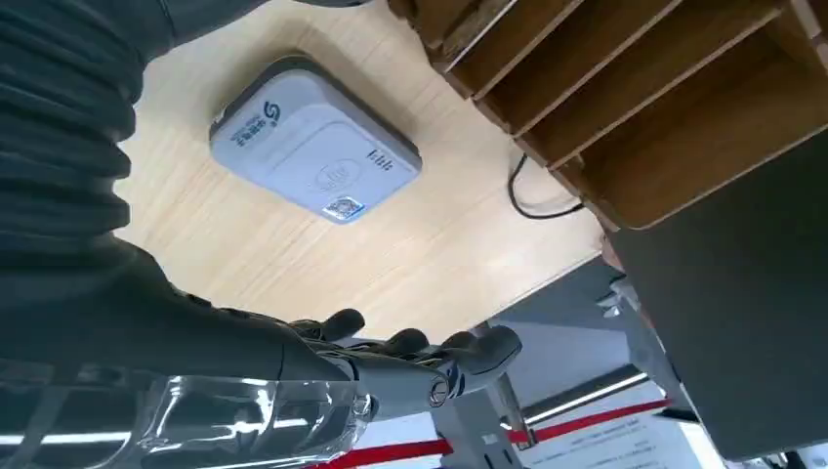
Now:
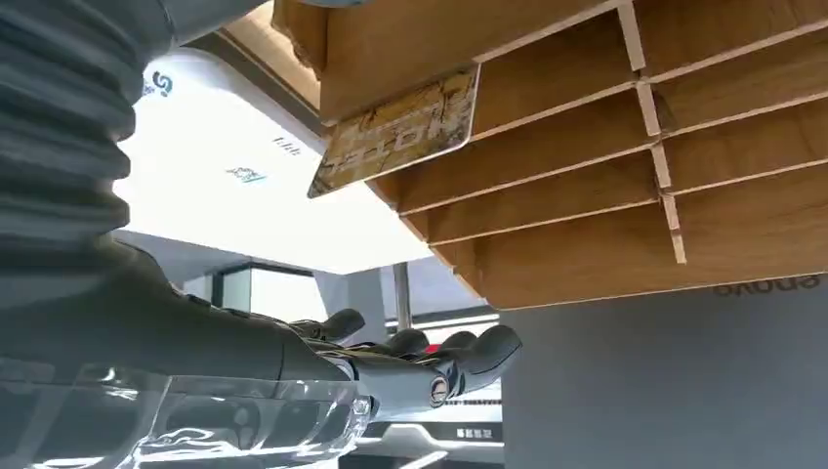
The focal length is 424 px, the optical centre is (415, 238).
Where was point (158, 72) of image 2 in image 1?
[268, 101]
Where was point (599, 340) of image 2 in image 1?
[765, 261]
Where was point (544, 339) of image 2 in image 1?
[698, 285]
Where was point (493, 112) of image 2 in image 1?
out of view
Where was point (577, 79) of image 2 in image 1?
out of view
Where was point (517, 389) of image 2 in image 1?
[691, 349]
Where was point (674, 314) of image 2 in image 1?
out of view
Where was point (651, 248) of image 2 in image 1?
[791, 93]
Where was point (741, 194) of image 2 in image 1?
out of view
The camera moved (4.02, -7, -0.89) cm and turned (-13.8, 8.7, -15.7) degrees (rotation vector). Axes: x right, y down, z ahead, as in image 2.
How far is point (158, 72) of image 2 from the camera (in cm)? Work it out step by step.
In image 1: (268, 101)
Lens distortion: small
Without the rotation = (268, 101) rotated by (13.8, -8.7, 15.7) degrees = (234, -91)
Parallax in y = -91 - 72 = -163 px
Pixels from centre = -91 - 238 = -329 px
Depth = (focal length * move down - pixels from centre * move ahead) / parallax = (424 * (-7) - (-329) * (-0.89)) / (-163) = (-2968 - 292.81) / (-163) = -3260.81 / (-163) = 20.0 cm
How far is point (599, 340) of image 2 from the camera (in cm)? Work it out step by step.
In image 1: (765, 261)
Lens distortion: small
Without the rotation = (765, 261) rotated by (13.8, -8.7, 15.7) degrees = (663, 238)
Parallax in y = 238 - 340 = -102 px
Pixels from centre = 238 - 238 = 0 px
Depth = (focal length * move down - pixels from centre * move ahead) / parallax = (424 * (-7) - 0 * (-0.89)) / (-102) = (-2968 - 0) / (-102) = -2968 / (-102) = 29.1 cm
